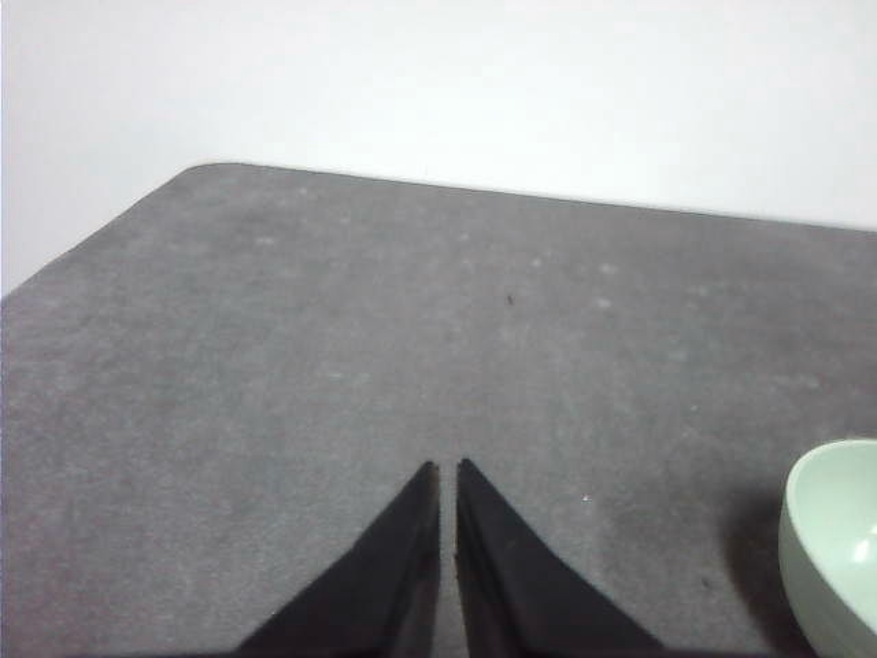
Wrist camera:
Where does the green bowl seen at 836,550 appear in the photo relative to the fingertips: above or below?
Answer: below
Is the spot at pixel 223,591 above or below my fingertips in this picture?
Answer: below
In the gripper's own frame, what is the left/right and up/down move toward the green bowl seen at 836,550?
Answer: right: 17.5 cm; down: 12.2 cm
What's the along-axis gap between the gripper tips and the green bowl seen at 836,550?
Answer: 12.5 cm
